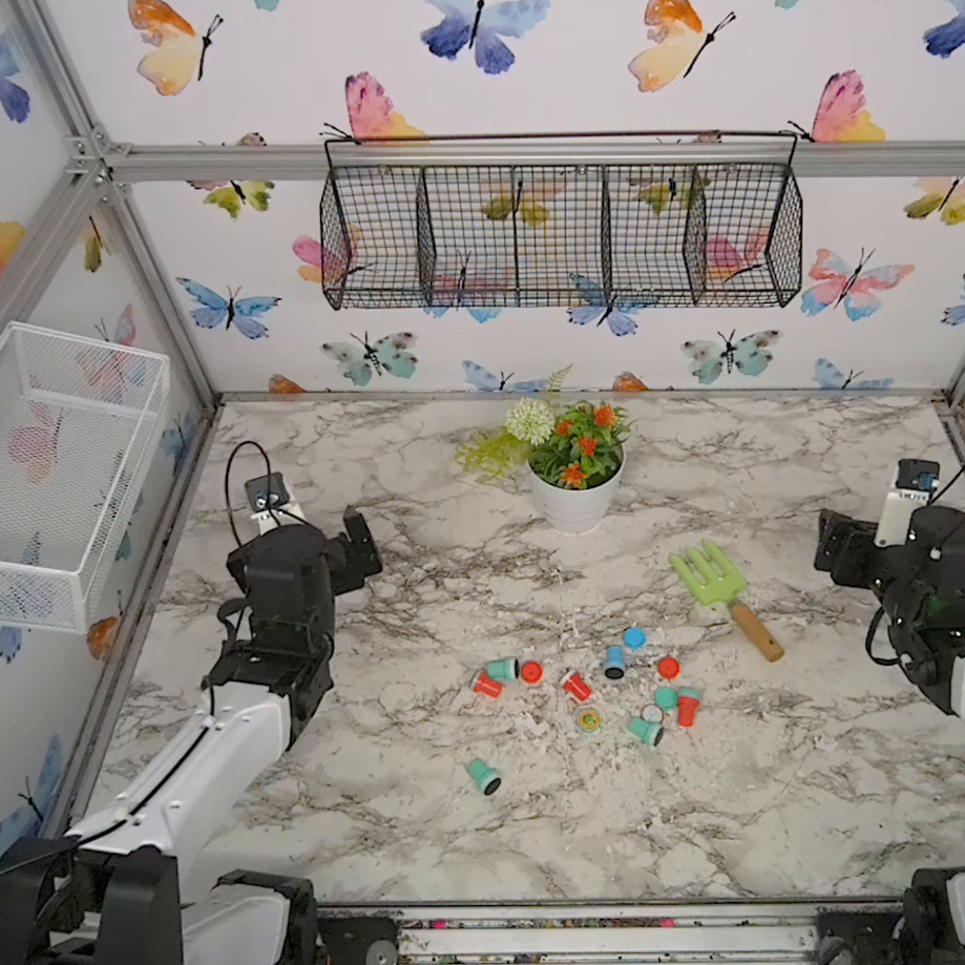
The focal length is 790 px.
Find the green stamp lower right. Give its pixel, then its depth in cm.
(650, 734), 87.6 cm
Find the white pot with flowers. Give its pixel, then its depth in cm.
(571, 453), 97.2 cm
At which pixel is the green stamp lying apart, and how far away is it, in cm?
(484, 778), 84.8 cm
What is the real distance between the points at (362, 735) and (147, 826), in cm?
44.9
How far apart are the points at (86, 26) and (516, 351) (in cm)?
64.8
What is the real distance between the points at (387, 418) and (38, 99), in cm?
57.1
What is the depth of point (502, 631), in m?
0.982
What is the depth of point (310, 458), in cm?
116.6
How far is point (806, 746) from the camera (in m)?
0.890
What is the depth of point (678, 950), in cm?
76.8
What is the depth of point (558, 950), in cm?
76.6
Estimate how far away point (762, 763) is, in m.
0.876
